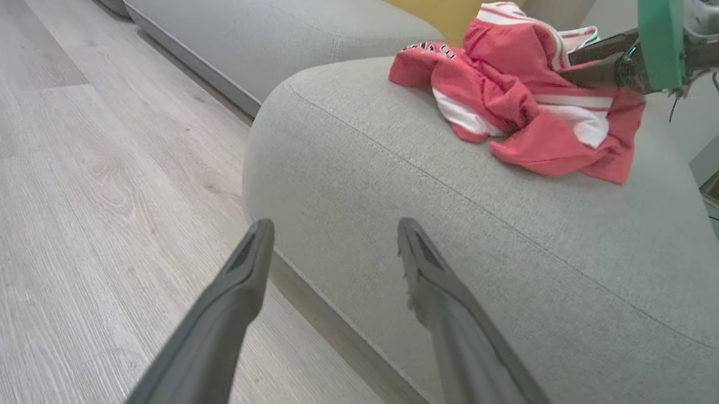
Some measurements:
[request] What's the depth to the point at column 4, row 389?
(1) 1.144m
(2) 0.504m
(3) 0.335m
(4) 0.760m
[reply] (3) 0.335m
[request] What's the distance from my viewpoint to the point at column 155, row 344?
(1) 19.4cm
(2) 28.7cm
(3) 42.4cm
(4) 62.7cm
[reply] (3) 42.4cm
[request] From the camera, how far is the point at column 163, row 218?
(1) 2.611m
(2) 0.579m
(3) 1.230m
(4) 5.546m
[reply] (2) 0.579m
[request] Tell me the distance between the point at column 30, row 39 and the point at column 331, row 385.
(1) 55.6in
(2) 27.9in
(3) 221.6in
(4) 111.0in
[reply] (1) 55.6in
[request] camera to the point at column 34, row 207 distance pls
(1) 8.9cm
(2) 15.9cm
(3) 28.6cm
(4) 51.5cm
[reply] (4) 51.5cm
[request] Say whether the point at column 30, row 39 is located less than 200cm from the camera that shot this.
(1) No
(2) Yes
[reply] (2) Yes
